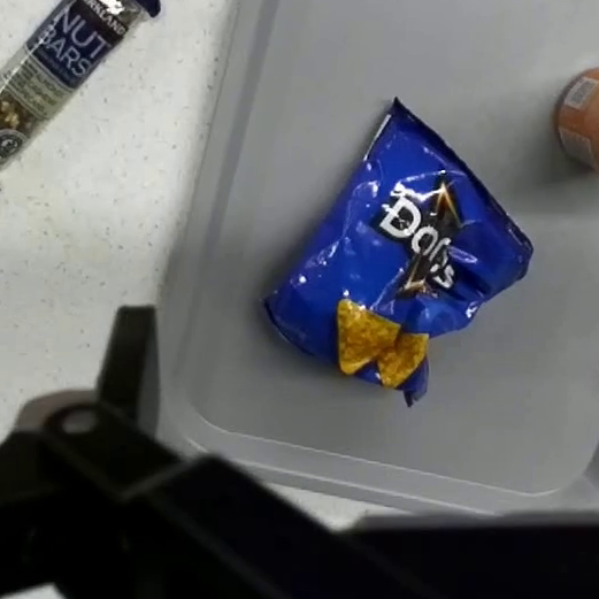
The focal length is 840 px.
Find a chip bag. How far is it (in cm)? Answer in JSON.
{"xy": [420, 248], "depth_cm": 44.3}
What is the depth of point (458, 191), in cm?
44.1
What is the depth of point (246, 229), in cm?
48.6
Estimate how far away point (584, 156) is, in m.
0.441
